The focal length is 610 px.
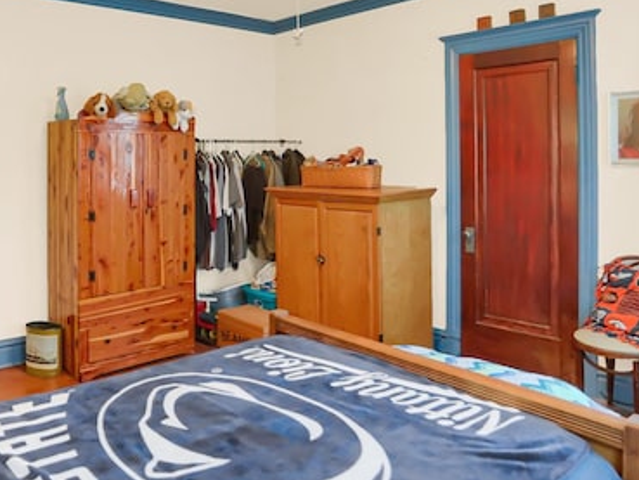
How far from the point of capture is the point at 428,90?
14.4 feet

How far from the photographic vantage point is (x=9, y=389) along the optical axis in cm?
365

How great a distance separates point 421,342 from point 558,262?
39.7 inches

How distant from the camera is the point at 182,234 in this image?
14.4ft

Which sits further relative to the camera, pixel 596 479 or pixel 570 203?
pixel 570 203

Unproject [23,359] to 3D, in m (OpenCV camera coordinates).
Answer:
(-2.05, 0.83, 4.07)

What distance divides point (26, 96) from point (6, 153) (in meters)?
0.42

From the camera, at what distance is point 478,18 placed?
13.5ft

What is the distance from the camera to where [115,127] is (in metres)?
3.89

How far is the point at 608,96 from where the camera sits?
3.65 meters

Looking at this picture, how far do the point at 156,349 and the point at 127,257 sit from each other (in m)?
0.71

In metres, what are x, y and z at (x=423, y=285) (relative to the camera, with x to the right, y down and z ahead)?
(0.68, 0.29, 4.33)

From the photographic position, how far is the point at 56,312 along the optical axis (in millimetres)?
4096

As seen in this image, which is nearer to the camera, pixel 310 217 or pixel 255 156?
pixel 310 217

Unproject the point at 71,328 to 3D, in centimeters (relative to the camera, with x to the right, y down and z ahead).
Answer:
(-162, 58, 389)

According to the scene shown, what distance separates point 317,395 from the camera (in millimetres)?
1887

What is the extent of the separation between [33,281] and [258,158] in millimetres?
2089

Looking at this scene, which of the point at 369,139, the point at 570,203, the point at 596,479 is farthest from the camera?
the point at 369,139

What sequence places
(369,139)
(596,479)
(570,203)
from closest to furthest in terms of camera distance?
(596,479) → (570,203) → (369,139)

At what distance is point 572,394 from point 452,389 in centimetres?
46

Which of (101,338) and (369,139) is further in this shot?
(369,139)

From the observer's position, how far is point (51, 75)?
400 cm

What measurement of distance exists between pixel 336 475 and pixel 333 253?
270 centimetres
